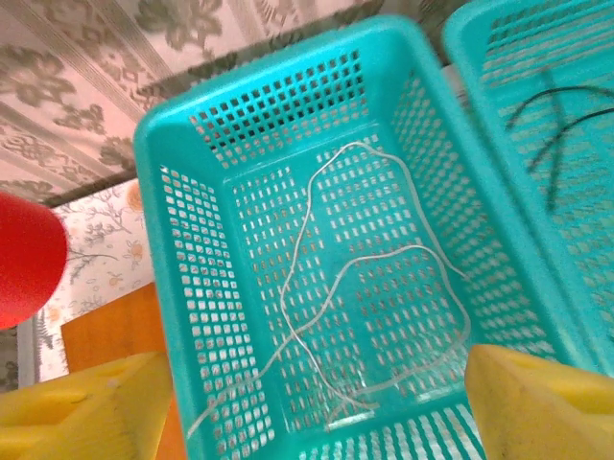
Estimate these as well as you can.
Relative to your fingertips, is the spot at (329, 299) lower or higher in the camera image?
Higher.
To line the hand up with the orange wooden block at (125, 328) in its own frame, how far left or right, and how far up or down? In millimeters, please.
Left 189 millimeters / down 180 millimeters.
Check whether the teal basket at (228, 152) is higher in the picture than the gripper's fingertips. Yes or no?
Yes.
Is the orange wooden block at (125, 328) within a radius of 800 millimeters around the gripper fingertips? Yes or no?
yes
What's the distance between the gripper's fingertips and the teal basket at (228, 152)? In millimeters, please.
330 millimeters.
